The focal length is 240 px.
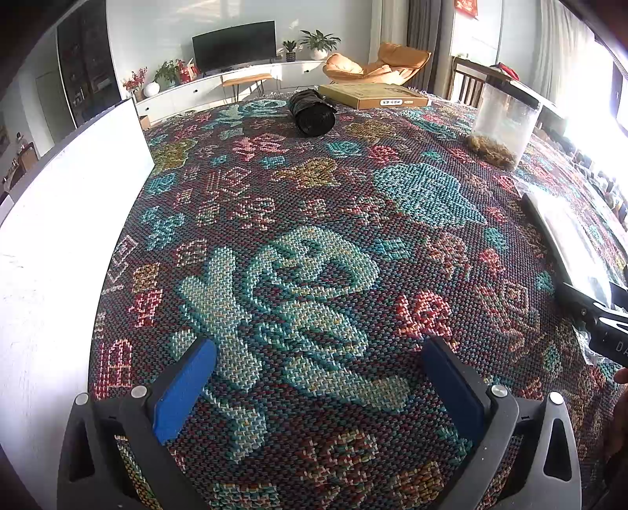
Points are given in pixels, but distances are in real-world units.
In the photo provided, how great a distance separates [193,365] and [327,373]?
5.9 centimetres

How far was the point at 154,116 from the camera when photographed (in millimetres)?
1814

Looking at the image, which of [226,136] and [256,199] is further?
[226,136]

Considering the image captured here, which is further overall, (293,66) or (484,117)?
(293,66)

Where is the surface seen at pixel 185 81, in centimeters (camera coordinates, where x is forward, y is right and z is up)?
(167.3, -138.9, 198.0)

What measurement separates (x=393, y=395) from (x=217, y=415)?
8.1cm

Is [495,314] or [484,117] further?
[484,117]

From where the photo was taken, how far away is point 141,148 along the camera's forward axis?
0.196 m

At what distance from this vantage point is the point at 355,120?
282mm

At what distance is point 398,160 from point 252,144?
157 mm

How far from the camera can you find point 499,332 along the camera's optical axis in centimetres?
11.0

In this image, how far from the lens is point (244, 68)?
1766 millimetres

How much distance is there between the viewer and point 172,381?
6.9 cm

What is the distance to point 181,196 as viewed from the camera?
7.25 inches

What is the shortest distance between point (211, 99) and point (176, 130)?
2.407 meters

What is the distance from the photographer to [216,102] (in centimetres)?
194.6

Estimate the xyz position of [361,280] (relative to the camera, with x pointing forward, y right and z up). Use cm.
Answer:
(13.3, 2.4, -0.6)
